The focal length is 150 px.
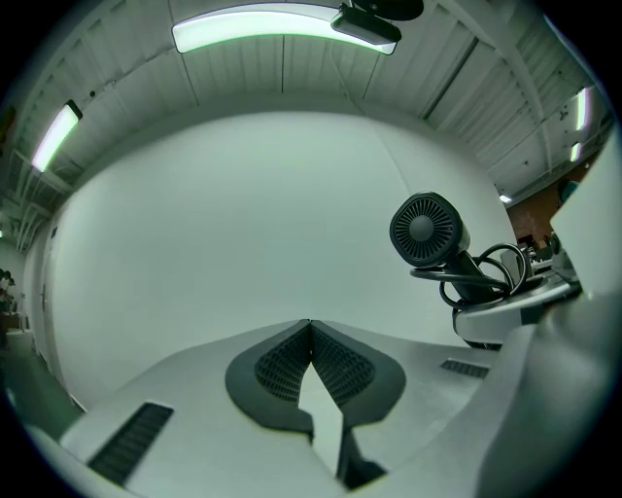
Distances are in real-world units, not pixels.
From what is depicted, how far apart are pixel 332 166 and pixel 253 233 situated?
0.47m

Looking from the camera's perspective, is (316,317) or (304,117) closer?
(316,317)

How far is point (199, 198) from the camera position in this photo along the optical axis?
1.679ft

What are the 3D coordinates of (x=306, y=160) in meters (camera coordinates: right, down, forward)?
(-0.019, -0.408, 0.623)

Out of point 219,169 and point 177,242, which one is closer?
point 177,242

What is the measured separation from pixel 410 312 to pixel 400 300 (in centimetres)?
7.2

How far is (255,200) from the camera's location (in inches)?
21.04

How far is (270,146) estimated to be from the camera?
0.63 m

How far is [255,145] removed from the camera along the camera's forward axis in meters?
0.62

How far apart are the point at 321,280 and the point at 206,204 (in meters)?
0.54

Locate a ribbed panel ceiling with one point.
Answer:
[244,73]

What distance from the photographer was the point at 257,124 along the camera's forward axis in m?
0.68

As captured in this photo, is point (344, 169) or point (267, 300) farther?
point (344, 169)

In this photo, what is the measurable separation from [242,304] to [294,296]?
172 millimetres

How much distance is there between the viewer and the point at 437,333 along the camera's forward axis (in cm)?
46.5

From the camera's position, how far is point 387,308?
47.5 centimetres

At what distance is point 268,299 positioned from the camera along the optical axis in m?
0.44

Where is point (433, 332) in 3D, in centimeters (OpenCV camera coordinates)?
(52.5, 35.7, 46.5)
